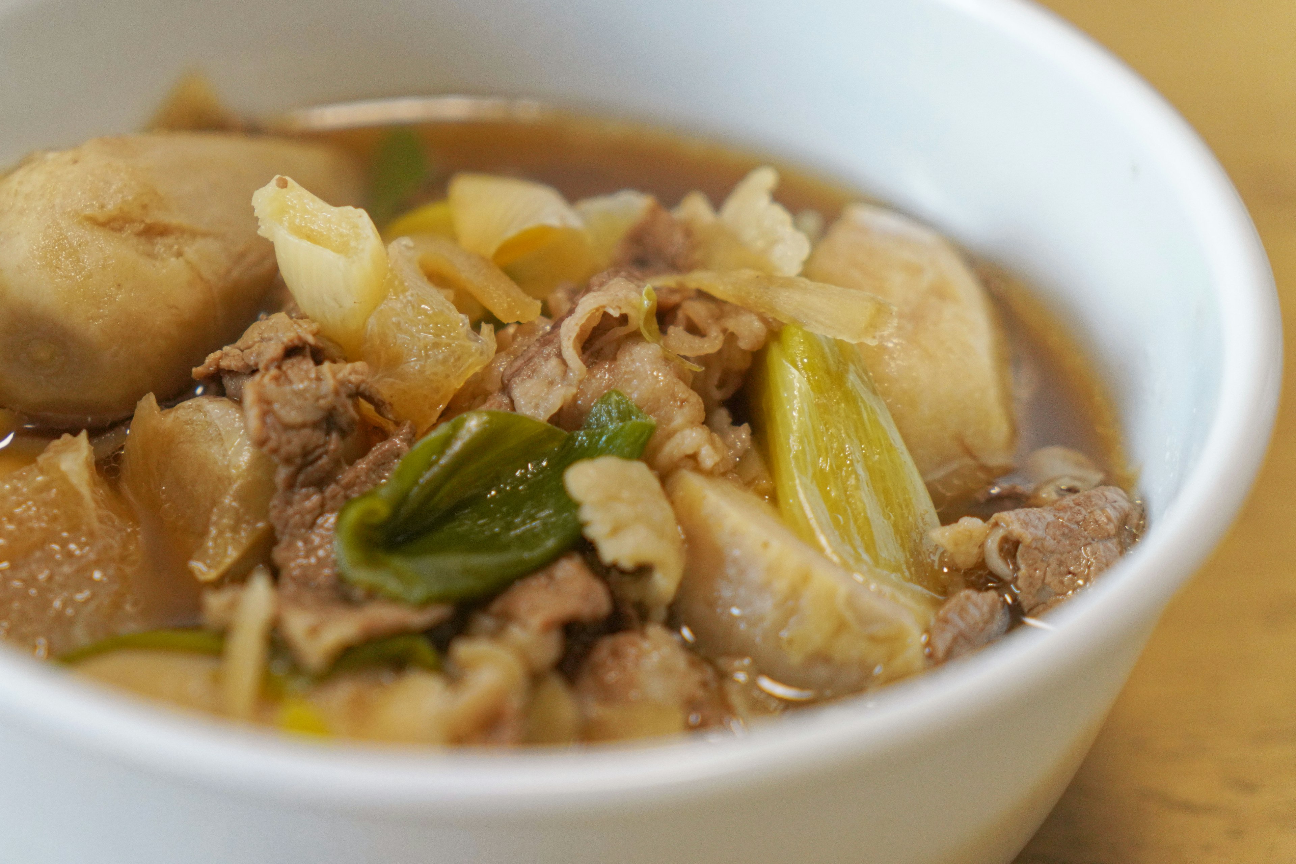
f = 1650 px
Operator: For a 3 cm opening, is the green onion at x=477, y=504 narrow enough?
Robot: Yep
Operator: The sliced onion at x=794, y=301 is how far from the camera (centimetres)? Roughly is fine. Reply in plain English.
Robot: Measured from the camera, the sliced onion at x=794, y=301 is 20 cm away.
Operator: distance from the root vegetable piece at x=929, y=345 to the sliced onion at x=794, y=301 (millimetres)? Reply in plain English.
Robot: The straight-line distance between the root vegetable piece at x=929, y=345 and the sliced onion at x=794, y=301 is 25 mm.
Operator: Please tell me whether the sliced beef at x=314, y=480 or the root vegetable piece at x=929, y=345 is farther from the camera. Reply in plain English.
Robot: For the sliced beef at x=314, y=480 versus the root vegetable piece at x=929, y=345, the deeper object is the root vegetable piece.
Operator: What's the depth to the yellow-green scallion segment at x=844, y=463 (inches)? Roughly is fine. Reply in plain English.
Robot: Seen from the camera, the yellow-green scallion segment at x=844, y=463 lies at a depth of 7 in.
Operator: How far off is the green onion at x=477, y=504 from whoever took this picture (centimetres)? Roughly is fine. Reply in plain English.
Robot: The green onion at x=477, y=504 has a depth from the camera of 17 cm.
